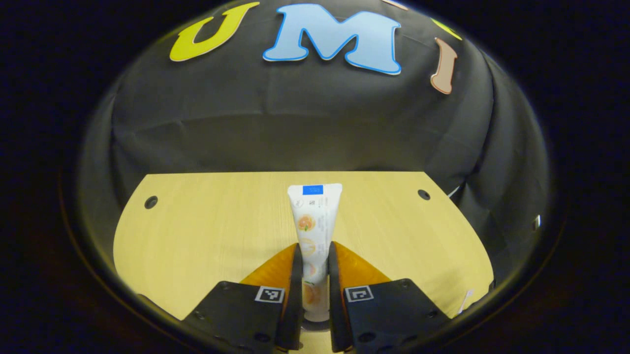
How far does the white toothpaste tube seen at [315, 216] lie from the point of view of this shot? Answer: 11.0 cm
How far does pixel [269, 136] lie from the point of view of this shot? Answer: 45.4 cm
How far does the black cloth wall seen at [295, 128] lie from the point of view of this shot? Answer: 44.6 cm
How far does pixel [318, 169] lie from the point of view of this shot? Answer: 54.2 cm
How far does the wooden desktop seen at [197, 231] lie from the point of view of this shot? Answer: 24.1 cm
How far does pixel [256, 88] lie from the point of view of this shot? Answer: 35.2 cm
